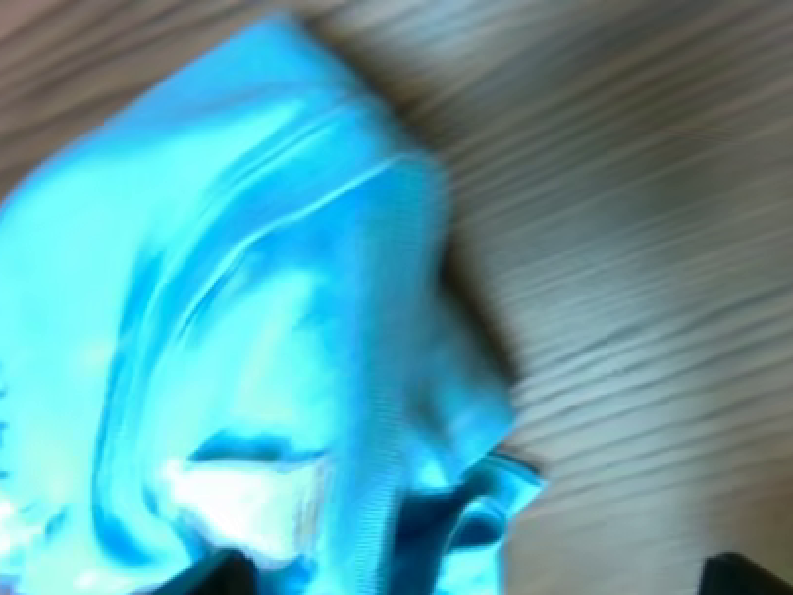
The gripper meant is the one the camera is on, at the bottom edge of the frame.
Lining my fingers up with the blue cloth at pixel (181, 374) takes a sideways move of 81 mm to the left.
